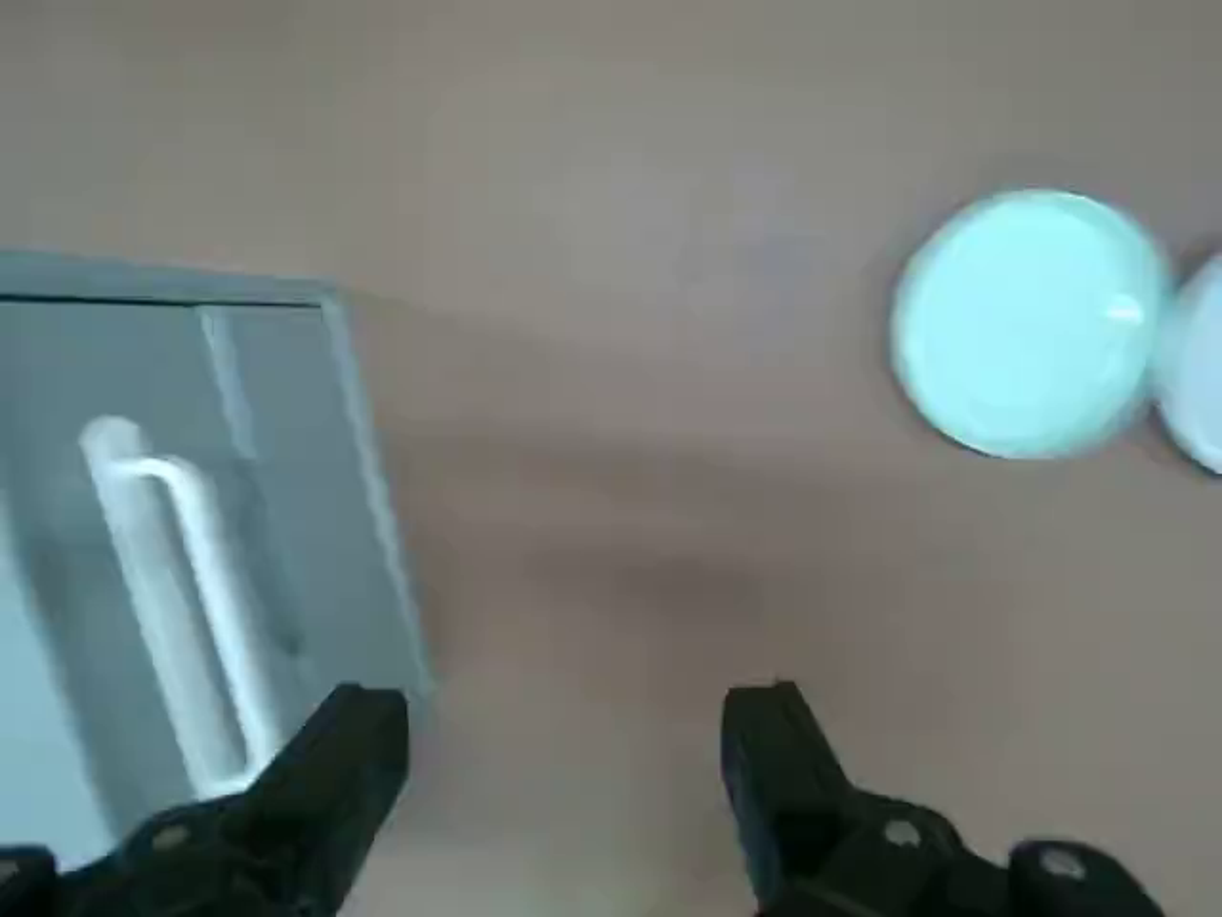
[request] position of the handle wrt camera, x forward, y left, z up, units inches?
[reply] [13.6, 8.3, -2.0]
